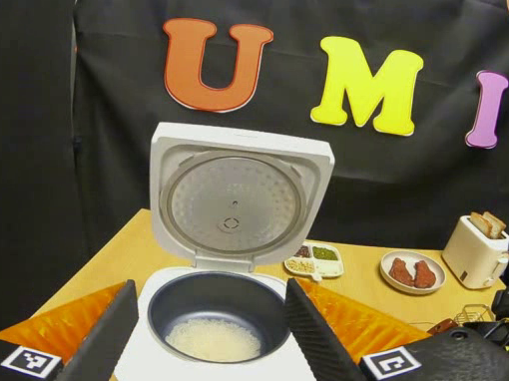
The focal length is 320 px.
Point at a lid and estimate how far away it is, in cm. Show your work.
Position in the image: (237, 180)
Edges: (151, 190), (318, 209)
Span in pixels = sqrt((318 - 151)^2 + (209 - 190)^2) = 168 px
Real span ≈ 22.3 cm
Distance from the camera = focal length * real span / span in pixels = 320 * 22.3 / 168 = 42.5 cm
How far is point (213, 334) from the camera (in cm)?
40.8
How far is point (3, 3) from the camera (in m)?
0.571
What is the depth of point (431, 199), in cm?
85.2
